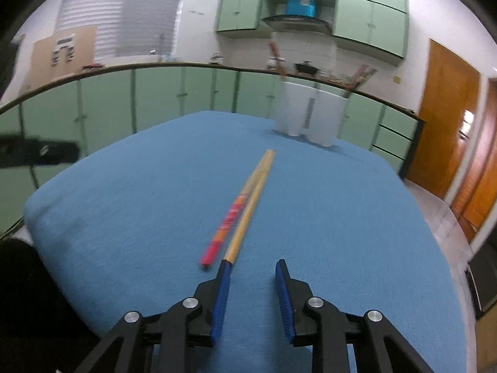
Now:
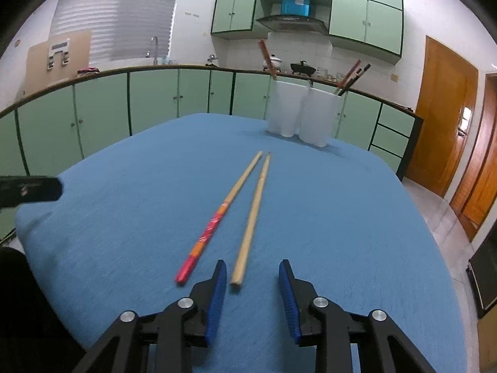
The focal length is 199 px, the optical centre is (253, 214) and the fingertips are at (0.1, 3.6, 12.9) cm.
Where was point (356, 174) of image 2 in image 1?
[362, 174]
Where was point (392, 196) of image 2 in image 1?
[395, 196]
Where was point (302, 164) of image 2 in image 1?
[310, 163]
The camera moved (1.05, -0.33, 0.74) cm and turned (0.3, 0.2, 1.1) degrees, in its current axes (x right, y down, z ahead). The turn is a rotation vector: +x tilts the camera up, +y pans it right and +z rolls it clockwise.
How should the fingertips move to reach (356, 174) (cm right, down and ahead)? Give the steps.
In image 1: (362, 174)
Lens distortion: too large to triangulate
Depth by eye ~ 29.9 cm
Right of the camera ~ 17.5 cm
Down from the camera ~ -6.7 cm
Offset = (right, down, depth) - fingertips = (17.5, -6.7, 29.9) - (0.1, 3.6, 12.9) = (17.4, -10.3, 17.0) cm
Is that point where the fingertips would close? no
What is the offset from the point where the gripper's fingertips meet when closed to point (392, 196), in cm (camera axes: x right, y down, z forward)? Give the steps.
In image 1: (395, 196)
Lens distortion: too large to triangulate
Depth by eye ~ 26.2 cm
Right of the camera ~ 22.5 cm
Down from the camera ~ -2.9 cm
Offset = (right, down, depth) - fingertips = (22.5, -2.9, 26.2) - (0.1, 3.6, 12.9) = (22.4, -6.5, 13.3) cm
Is that point where the fingertips would close? no
